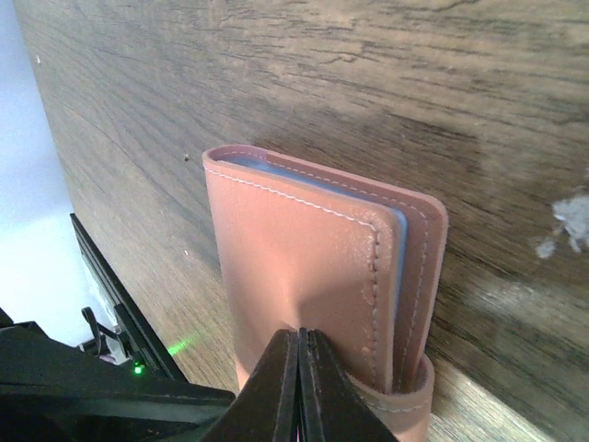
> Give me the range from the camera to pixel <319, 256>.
~7.9 centimeters
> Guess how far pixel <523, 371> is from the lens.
~7.2 centimeters
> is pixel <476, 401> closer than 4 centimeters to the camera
no
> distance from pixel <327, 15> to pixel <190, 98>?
~7.7 centimeters
